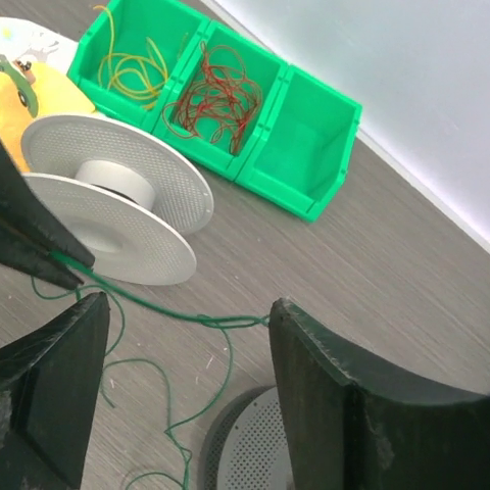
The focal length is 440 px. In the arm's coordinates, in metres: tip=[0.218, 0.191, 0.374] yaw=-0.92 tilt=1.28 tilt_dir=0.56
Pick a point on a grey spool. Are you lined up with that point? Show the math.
Grey spool: pixel (244, 453)
Going straight down, the gripper lands at: (96, 392)
Error right in the picture ≈ 0.140 m
Error up in the picture ≈ -0.059 m
Picture right, in the arm's axes = (cos(yaw), sin(yaw)) = (cos(-0.92), sin(-0.92)) = (0.606, -0.796)
Picture up, in the arm's axes = (-sin(yaw), cos(yaw)) = (0.796, 0.606)
Move = error right · picture right + error up · picture up = 0.140 · (0.606, -0.796) + (-0.059) · (0.796, 0.606) = (0.038, -0.147) m
Target = tip + move = (0.218, 0.191) + (0.038, -0.147) = (0.256, 0.044) m
Length of the move = √(0.038² + (-0.147)²) = 0.152 m
Lined up (within 0.02 m)? 0.152 ≥ 0.02, so no
